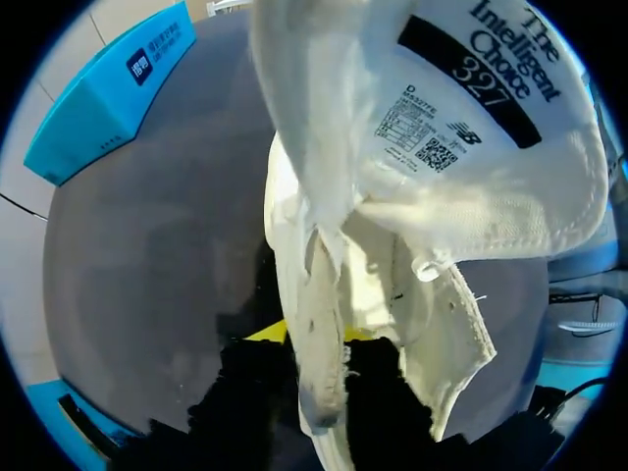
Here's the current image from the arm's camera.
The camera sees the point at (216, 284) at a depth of 15.4 centimeters.
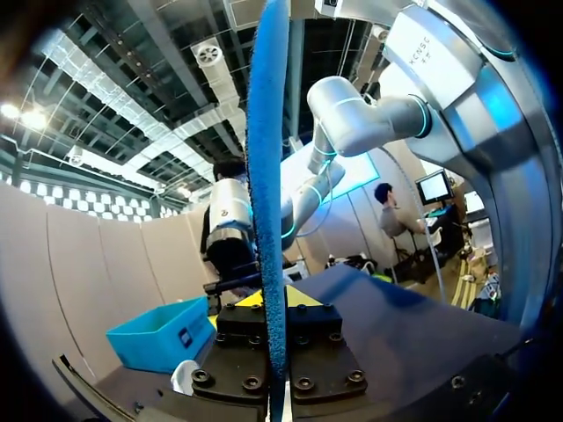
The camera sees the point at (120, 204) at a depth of 495.4 centimeters.
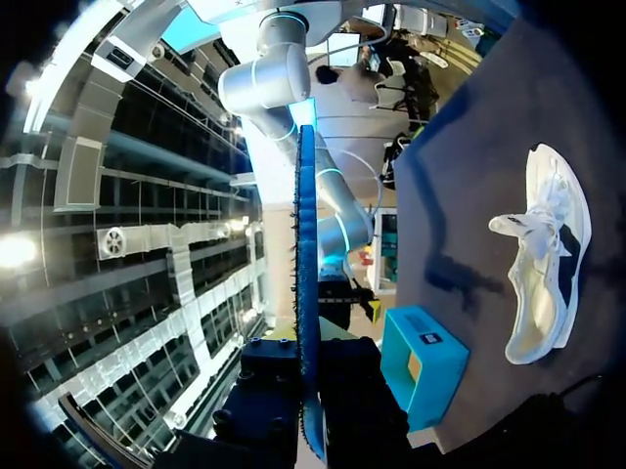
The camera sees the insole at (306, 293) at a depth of 7.5 centimeters.
